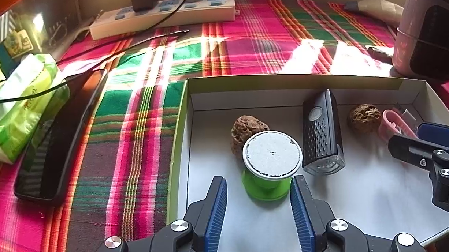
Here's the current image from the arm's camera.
### From the camera's view, to reach the spool, which way must the black phone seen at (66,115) travel horizontally?
right

### The walnut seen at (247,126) stays put; if you carried the black phone there, would you move it right or left across the image?
right

### Looking at the gripper camera image, is the spool wider than 5 cm? Answer yes or no.
no

